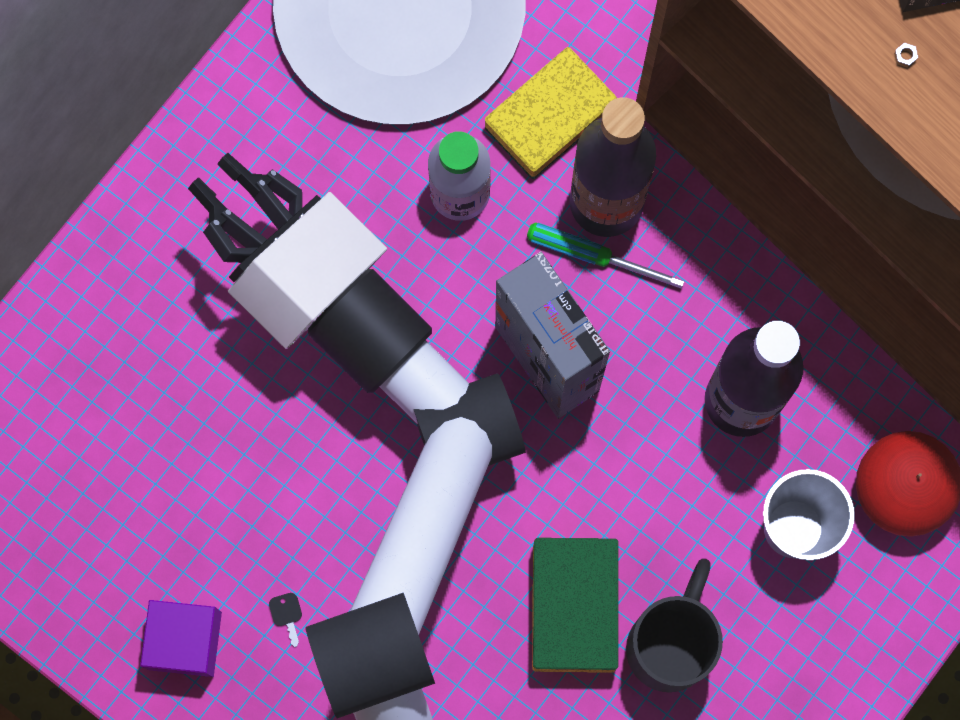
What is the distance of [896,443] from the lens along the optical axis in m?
1.814

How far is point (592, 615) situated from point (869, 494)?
0.230 meters

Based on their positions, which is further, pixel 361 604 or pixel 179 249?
pixel 179 249

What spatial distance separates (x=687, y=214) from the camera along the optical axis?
1.913 meters

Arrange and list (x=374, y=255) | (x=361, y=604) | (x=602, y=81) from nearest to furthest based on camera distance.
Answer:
(x=361, y=604) < (x=374, y=255) < (x=602, y=81)

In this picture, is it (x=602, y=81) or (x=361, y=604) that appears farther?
(x=602, y=81)

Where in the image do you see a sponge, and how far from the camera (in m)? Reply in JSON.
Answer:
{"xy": [549, 112], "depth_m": 1.902}

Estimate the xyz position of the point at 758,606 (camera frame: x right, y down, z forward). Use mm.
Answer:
(217, 192, 1854)

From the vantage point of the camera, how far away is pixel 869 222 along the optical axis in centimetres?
171.0

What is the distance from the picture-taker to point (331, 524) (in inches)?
73.48

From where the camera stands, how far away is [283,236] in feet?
5.820

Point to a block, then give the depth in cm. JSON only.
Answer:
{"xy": [181, 638], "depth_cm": 179.9}

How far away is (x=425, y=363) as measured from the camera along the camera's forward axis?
1.786m

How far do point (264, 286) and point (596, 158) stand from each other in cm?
26.2

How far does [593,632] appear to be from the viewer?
1.810 metres

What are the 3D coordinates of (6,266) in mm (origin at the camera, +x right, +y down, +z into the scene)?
(-457, -90, 2299)

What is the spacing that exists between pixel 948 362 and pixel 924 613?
0.199 m

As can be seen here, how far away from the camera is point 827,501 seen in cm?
182.5

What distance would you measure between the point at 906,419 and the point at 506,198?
0.363 m
